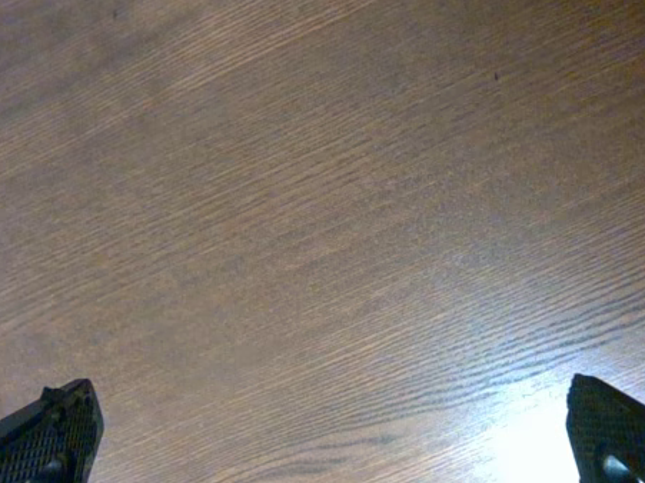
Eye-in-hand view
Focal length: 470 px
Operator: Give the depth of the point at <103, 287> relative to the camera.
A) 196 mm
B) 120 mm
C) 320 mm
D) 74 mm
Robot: C)
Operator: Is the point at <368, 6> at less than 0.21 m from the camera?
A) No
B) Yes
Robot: A)
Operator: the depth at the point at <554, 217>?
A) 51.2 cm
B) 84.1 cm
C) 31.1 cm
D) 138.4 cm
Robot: C)
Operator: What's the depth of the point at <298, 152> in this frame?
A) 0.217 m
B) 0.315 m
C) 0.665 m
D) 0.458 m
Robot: B)
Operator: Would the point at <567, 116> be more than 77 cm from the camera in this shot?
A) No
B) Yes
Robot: A)
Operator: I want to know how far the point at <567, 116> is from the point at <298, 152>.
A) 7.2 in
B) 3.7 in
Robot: A)
